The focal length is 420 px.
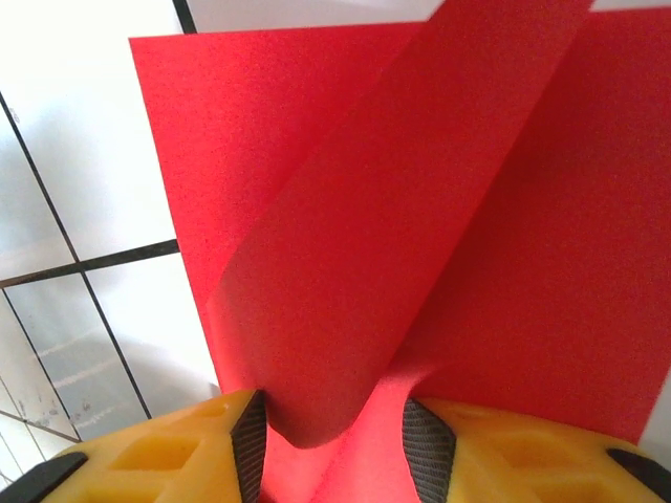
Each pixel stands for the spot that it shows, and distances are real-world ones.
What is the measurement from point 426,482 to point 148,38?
0.349 feet

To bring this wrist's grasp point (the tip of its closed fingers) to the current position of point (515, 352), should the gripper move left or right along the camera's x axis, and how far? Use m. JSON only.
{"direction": "right", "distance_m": 0.029}

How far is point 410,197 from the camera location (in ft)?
0.21

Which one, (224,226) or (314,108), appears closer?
(314,108)

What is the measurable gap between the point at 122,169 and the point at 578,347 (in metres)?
0.12

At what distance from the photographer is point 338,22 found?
2.62 inches

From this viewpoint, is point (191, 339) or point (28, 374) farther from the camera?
point (28, 374)

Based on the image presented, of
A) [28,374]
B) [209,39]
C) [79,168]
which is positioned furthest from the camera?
[28,374]

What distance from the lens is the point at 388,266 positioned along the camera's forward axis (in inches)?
2.72

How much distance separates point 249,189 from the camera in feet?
0.28

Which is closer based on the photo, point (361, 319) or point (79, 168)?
point (361, 319)

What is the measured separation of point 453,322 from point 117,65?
9.7cm

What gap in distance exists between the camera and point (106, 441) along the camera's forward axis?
67 millimetres

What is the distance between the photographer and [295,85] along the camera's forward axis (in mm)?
73

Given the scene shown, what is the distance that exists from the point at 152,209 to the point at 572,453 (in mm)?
109

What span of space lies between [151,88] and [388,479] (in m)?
0.10

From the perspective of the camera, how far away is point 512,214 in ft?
0.20

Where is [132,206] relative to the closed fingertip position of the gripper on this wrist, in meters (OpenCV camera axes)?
(-0.060, -0.049, 0.026)

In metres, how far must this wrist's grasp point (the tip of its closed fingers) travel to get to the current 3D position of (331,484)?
0.03

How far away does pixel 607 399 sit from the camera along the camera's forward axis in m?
0.07

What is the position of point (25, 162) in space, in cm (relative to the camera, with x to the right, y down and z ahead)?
(-11.0, -3.3, 14.5)

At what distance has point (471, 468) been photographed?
6.3cm

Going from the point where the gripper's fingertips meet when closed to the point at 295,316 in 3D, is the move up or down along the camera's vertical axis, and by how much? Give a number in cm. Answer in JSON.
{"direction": "up", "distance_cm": 2.3}

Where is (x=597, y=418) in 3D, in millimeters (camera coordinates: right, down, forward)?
(43, 27, 68)

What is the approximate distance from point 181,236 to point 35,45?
7.3 centimetres

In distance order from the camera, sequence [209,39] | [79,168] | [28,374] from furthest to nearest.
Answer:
1. [28,374]
2. [79,168]
3. [209,39]

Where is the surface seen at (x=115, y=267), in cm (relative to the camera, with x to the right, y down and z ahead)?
(-7.3, 0.4, 13.8)
